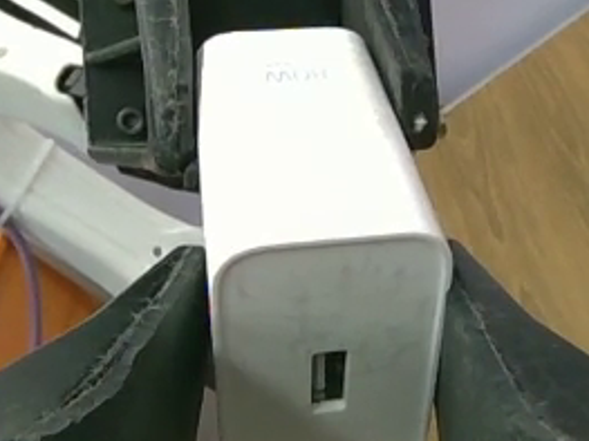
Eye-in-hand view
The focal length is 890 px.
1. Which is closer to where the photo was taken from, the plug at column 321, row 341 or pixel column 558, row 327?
The plug at column 321, row 341.
